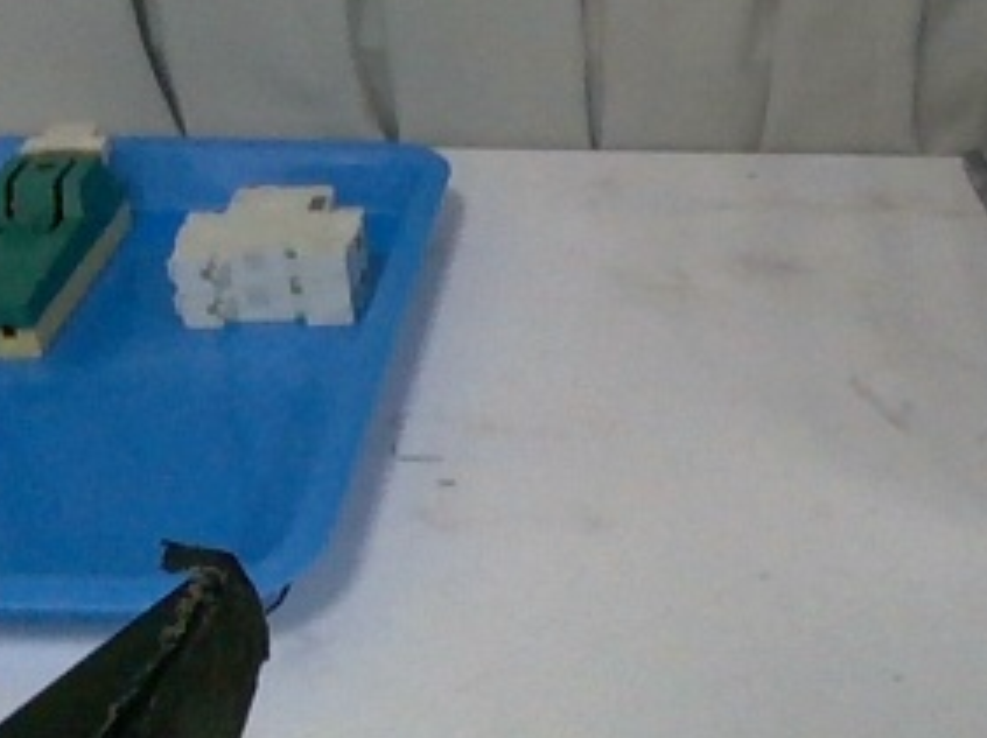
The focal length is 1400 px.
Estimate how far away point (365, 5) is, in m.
0.73
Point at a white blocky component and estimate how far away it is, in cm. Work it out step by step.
Location: (274, 253)
Edge pixels: (172, 258), (361, 253)
Apparent size = √((361 - 172)² + (258 - 253)²) = 189 px
Physical size ≈ 8.1 cm
Depth = focal length · physical size / apparent size = 1400 · 8.1 / 189 = 60.0 cm
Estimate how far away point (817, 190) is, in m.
0.74
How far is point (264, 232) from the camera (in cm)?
61.3
